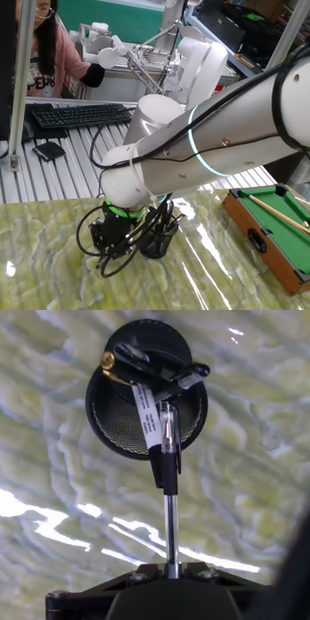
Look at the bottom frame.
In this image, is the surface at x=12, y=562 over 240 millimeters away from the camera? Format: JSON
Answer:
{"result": true}
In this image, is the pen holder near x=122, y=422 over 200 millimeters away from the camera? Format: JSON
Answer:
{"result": true}
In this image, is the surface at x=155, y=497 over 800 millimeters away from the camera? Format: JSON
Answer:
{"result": false}
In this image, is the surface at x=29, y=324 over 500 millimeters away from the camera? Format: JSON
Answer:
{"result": false}
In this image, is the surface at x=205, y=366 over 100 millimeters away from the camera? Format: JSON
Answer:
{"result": true}
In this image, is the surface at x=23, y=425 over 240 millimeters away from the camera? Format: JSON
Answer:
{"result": true}
